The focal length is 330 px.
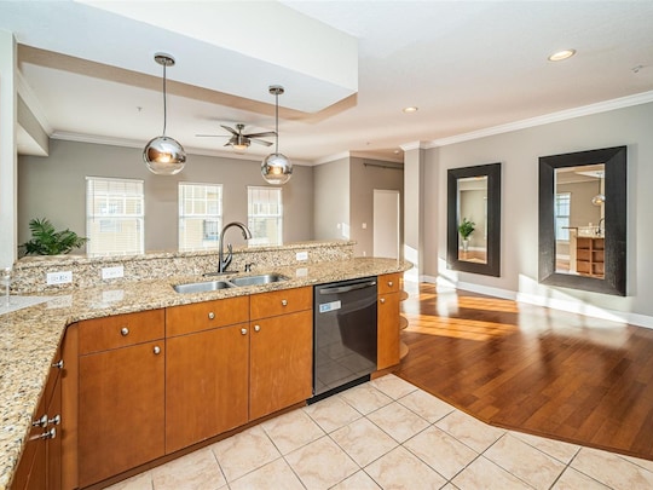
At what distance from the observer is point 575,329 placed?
12.9 ft

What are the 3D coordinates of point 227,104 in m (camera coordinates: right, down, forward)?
(-1.21, -1.72, 4.05)

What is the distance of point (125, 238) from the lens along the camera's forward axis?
19.5ft

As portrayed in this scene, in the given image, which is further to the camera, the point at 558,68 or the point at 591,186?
the point at 591,186

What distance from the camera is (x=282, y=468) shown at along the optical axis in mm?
1808

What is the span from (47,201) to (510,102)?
272 inches

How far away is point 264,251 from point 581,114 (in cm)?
450

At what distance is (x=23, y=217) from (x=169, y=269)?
4591 millimetres

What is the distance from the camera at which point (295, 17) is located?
7.11 feet

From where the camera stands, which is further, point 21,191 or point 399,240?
point 399,240

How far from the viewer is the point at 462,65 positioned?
309 centimetres

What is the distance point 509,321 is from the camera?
13.9ft

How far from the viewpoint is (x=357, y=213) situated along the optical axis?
7322mm

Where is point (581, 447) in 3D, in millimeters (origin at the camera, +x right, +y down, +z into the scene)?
(1480, 1178, 1978)

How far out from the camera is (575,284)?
14.9 feet

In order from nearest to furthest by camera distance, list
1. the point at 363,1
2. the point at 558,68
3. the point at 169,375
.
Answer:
1. the point at 169,375
2. the point at 363,1
3. the point at 558,68

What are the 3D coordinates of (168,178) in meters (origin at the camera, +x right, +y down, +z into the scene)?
(-2.99, -1.26, 6.23)

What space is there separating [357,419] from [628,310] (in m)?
3.97

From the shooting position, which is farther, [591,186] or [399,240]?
[399,240]

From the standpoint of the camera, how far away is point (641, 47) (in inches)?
112

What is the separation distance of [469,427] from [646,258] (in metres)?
3.48

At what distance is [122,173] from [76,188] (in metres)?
0.73

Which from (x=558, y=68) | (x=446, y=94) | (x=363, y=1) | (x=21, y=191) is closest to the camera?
(x=363, y=1)
